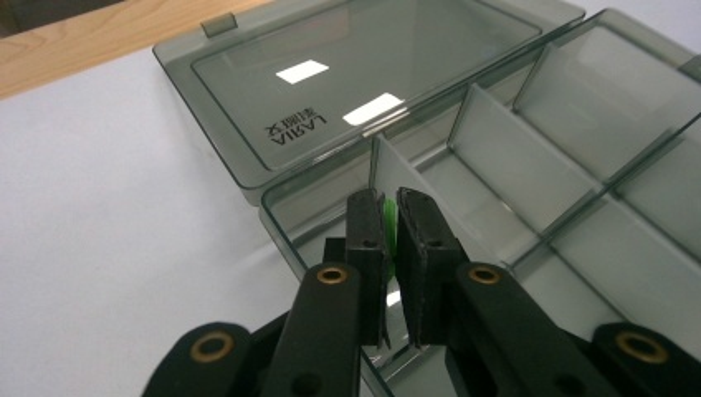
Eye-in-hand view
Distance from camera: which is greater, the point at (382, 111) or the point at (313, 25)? The point at (313, 25)
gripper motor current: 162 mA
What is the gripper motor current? The gripper motor current is 162 mA.
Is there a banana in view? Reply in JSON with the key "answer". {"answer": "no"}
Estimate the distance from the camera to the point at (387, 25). 22.3 centimeters
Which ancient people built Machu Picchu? Machu Picchu was built by the Inca.
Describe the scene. A black two-fingered gripper holds something green over an open, see-through grey plastic case divided into compartments. The case rests on a white surface, with its lid folded back. A strip of light wood shows in the upper left.
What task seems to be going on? The gripper seems to be putting a small item into a compartment or taking it out.
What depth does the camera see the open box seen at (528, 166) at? 14.4 centimeters
